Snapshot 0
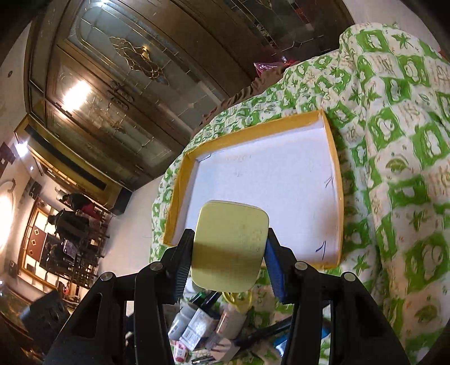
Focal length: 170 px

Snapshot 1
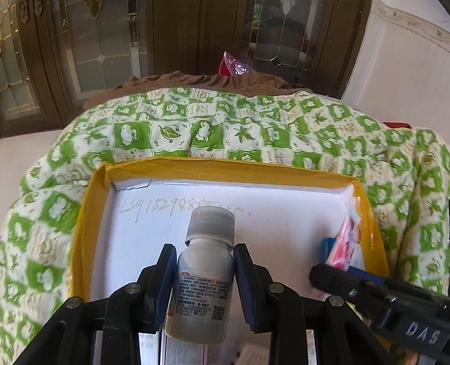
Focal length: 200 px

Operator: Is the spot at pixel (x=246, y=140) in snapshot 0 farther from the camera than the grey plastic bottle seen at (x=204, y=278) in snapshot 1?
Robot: yes
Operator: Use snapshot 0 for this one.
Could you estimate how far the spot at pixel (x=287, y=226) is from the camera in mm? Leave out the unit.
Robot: 232
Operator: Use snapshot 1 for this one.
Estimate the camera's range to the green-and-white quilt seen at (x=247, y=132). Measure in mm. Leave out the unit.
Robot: 250
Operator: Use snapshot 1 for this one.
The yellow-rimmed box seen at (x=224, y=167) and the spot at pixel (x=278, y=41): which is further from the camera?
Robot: spot at pixel (x=278, y=41)
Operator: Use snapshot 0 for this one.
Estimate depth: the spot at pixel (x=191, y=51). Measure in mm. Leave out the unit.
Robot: 758
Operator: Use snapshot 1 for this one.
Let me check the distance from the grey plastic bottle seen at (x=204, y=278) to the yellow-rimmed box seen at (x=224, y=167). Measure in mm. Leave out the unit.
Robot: 132
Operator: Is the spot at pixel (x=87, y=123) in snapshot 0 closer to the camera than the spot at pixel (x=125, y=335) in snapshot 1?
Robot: no
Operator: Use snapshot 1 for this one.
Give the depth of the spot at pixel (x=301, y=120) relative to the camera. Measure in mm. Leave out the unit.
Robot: 346
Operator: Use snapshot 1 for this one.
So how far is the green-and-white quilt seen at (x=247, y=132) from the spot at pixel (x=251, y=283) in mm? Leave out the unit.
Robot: 202
